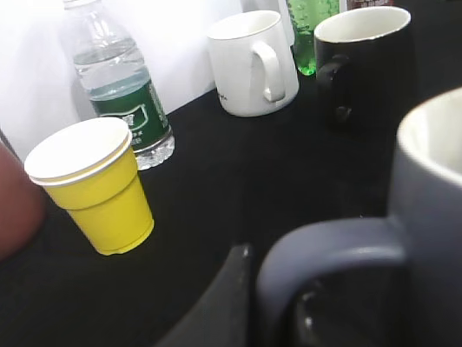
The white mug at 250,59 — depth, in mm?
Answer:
The white mug at 250,59 sits about 411 mm away.
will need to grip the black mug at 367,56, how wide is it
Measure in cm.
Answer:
That'd be about 8 cm.
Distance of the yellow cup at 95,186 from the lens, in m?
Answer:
0.28 m, roughly.
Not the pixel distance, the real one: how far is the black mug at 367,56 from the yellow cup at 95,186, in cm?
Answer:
Somewhere around 22 cm.
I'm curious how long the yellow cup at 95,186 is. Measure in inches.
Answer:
Roughly 4 in.
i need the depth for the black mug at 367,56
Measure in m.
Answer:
About 0.34 m.
